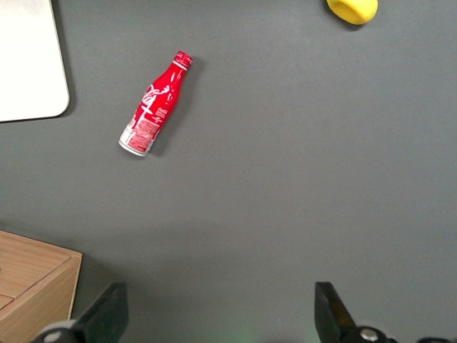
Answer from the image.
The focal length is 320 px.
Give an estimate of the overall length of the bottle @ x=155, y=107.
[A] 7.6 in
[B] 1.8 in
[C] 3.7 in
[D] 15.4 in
[A]
